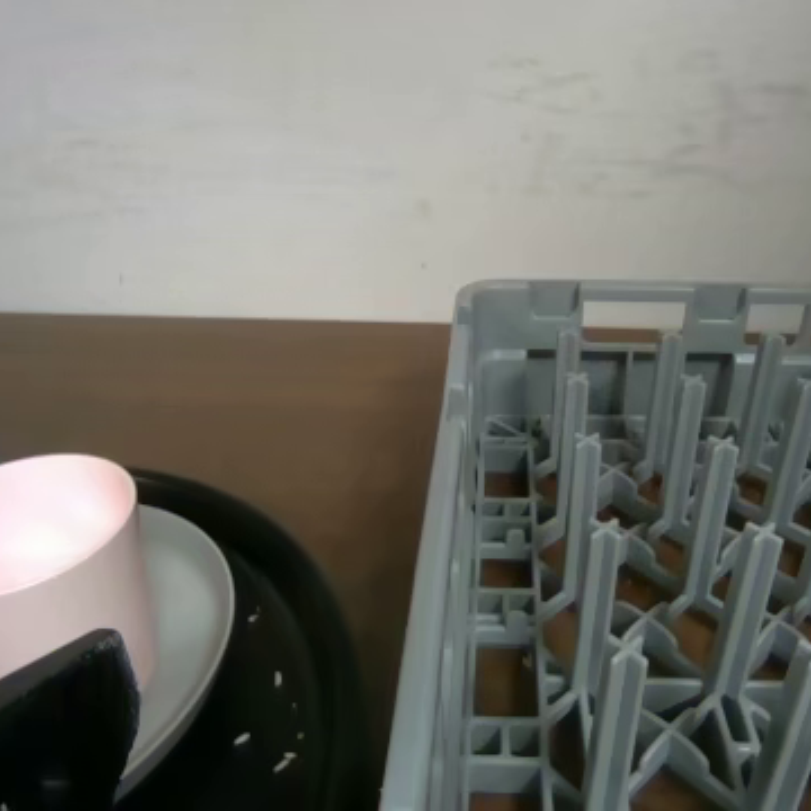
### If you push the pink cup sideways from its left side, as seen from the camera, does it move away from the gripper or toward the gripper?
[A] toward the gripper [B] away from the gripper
[A]

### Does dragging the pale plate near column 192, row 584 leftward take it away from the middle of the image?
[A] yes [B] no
[A]

